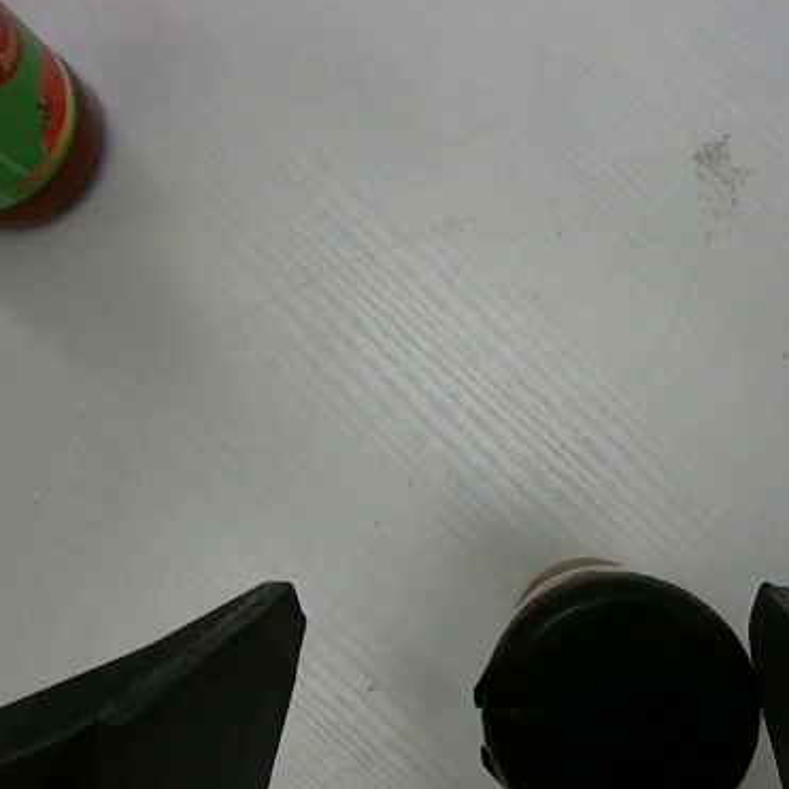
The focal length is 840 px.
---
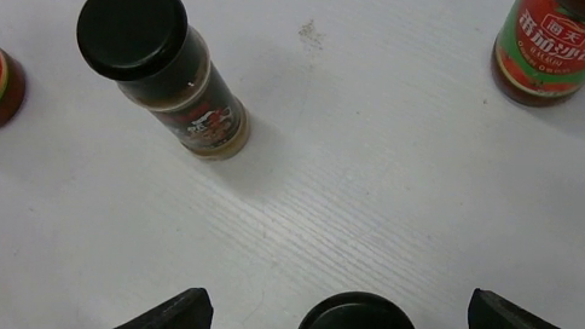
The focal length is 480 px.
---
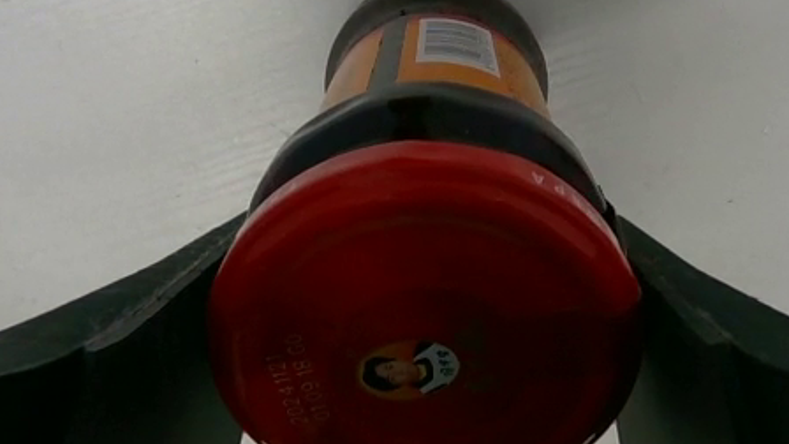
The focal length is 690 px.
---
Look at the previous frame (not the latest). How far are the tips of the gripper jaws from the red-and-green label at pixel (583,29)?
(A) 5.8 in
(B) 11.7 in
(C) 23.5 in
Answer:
A
